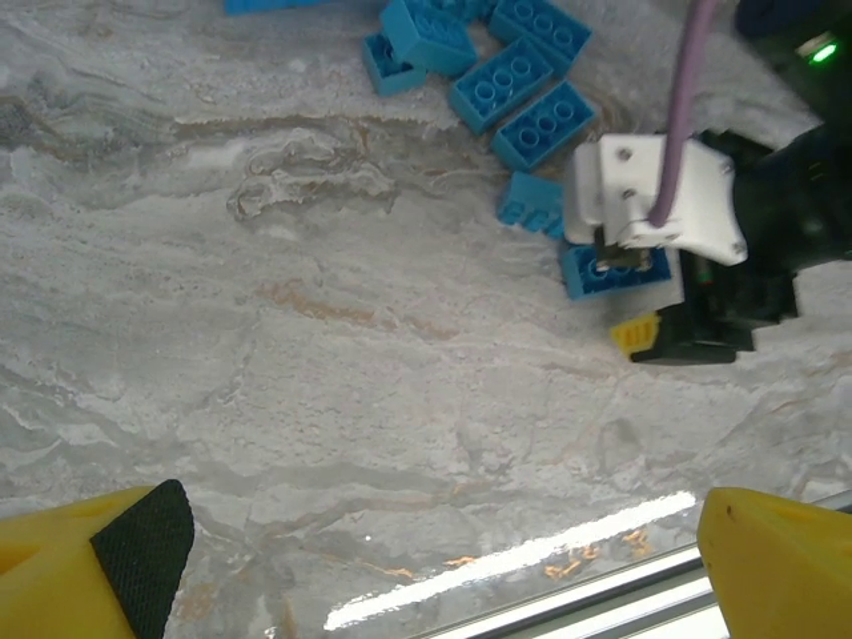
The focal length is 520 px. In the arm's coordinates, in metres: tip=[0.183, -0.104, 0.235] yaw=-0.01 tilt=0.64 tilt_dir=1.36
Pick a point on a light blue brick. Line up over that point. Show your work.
Light blue brick: pixel (430, 40)
Going straight down, the gripper lands at: (387, 445)
Error right in the picture ≈ 0.022 m
Error up in the picture ≈ 0.240 m
Picture right, in the arm's axes = (cos(yaw), sin(yaw)) = (cos(-0.01), sin(-0.01)) = (1.000, -0.010)
Picture up, in the arm's axes = (-sin(yaw), cos(yaw)) = (0.010, 1.000)
Move = error right × picture right + error up × picture up = 0.022 × (1.000, -0.010) + 0.240 × (0.010, 1.000) = (0.024, 0.240) m
Target = tip + move = (0.183, -0.104) + (0.024, 0.240) = (0.207, 0.136) m
Distance to move = √(0.024² + 0.240²) = 0.241 m
Lined up before moving (within 0.02 m)? 0.241 ≥ 0.02, so no
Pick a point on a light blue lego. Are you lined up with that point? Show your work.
Light blue lego: pixel (561, 113)
Going straight down, the gripper lands at: (387, 445)
Error right in the picture ≈ 0.113 m
Error up in the picture ≈ 0.216 m
Picture right, in the arm's axes = (cos(yaw), sin(yaw)) = (cos(-0.01), sin(-0.01)) = (1.000, -0.010)
Picture up, in the arm's axes = (-sin(yaw), cos(yaw)) = (0.010, 1.000)
Move = error right × picture right + error up × picture up = 0.113 × (1.000, -0.010) + 0.216 × (0.010, 1.000) = (0.115, 0.215) m
Target = tip + move = (0.183, -0.104) + (0.115, 0.215) = (0.298, 0.111) m
Distance to move = √(0.115² + 0.215²) = 0.244 m
Lined up (within 0.02 m)? 0.244 ≥ 0.02, so no
